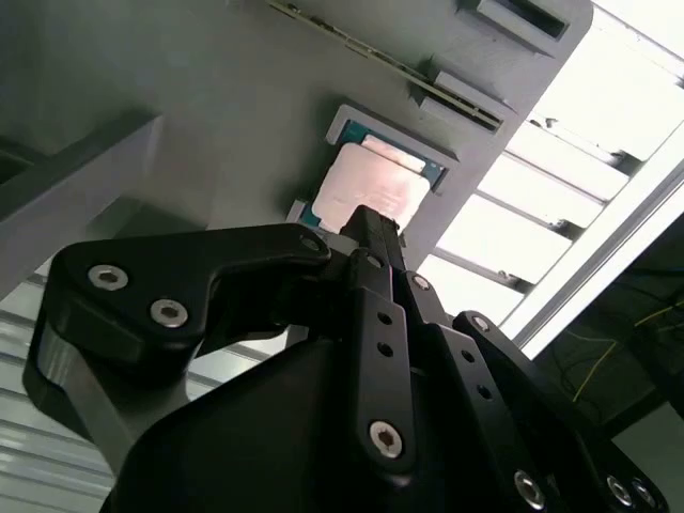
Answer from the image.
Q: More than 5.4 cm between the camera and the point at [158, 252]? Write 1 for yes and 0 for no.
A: 1
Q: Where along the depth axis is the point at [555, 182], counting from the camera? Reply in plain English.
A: Relative to the camera, the point at [555, 182] sits at a depth of 20.4 cm.
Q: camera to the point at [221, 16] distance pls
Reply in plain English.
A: The camera sees the point at [221, 16] at a depth of 16.4 cm.
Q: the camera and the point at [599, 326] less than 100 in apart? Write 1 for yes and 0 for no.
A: 1
